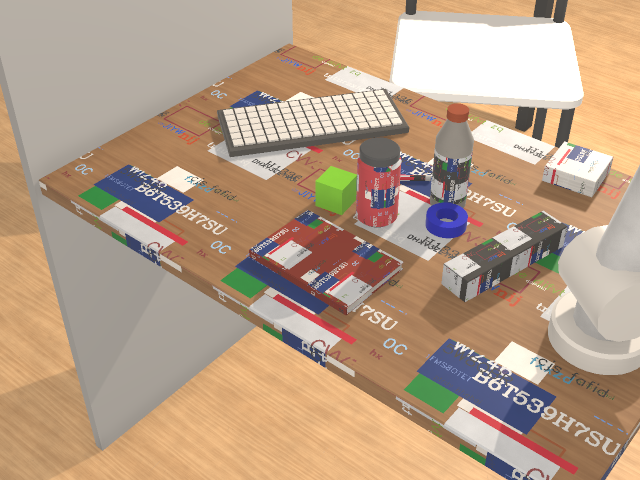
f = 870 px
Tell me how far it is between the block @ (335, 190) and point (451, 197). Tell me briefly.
Roughly 0.17 metres.
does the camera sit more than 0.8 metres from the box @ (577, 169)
yes
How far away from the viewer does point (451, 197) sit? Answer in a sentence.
The depth is 1.27 metres.
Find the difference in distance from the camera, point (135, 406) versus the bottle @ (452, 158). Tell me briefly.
Something like 0.57 metres.
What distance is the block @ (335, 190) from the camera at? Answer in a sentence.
I'd estimate 1.26 metres.
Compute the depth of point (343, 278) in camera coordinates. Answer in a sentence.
It's roughly 1.15 metres from the lens.
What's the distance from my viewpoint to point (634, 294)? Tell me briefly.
0.96 metres, roughly.
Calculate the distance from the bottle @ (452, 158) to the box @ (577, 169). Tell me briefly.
Looks like 0.23 metres.
